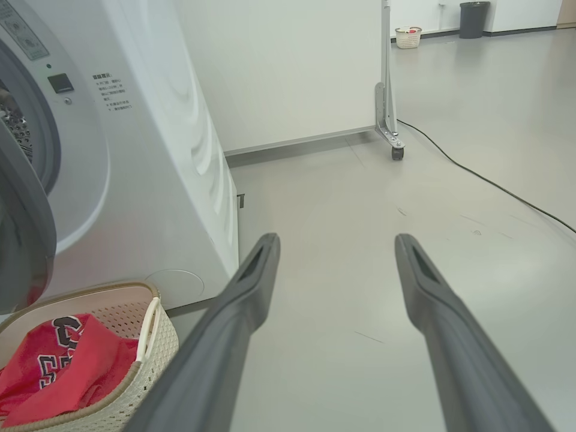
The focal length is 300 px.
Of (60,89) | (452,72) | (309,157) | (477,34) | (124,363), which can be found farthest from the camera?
(477,34)

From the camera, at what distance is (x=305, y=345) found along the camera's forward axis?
53.6 cm

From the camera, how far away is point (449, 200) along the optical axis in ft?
2.628

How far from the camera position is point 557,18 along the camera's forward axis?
2.715m

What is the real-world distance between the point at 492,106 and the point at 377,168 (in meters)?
0.781

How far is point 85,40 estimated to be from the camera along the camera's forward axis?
365 mm

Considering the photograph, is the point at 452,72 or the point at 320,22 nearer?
the point at 320,22

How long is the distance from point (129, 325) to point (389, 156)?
945 mm

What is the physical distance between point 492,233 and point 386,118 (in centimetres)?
61.9

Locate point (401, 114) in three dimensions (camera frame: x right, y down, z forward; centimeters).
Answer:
(54.3, -48.9, 139.1)

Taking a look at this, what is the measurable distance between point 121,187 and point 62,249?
15.7 centimetres

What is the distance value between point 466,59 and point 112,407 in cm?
270.2

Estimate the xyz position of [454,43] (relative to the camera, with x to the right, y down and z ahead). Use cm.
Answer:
(155.8, -163.0, 266.1)

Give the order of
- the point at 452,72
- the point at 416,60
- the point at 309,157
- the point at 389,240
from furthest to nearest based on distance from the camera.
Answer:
the point at 416,60 → the point at 452,72 → the point at 309,157 → the point at 389,240

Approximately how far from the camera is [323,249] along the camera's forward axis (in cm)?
74.3

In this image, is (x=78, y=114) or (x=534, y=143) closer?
(x=78, y=114)

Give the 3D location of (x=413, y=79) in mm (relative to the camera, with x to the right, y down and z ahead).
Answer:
(799, -872, 1839)

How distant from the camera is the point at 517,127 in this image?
1.079 m

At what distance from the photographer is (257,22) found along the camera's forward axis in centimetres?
90.5

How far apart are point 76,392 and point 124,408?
2.47 inches

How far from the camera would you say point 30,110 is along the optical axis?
16.09 inches

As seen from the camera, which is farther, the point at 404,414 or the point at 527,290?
the point at 527,290

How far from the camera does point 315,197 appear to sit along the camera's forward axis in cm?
94.0
